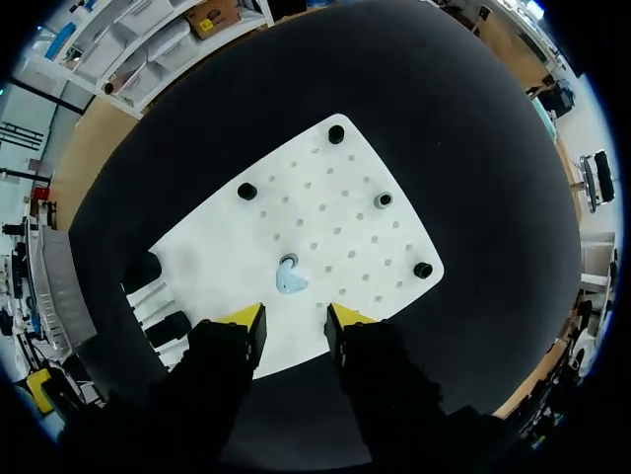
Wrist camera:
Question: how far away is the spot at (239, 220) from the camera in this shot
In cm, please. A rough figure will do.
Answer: 16 cm.

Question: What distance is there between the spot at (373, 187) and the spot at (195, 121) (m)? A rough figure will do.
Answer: 0.18 m.

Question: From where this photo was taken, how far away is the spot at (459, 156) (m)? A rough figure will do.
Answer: 0.14 m.

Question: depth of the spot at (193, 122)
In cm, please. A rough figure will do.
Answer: 18 cm.

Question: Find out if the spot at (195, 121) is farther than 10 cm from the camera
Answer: Yes.

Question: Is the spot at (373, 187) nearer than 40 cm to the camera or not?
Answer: Yes.

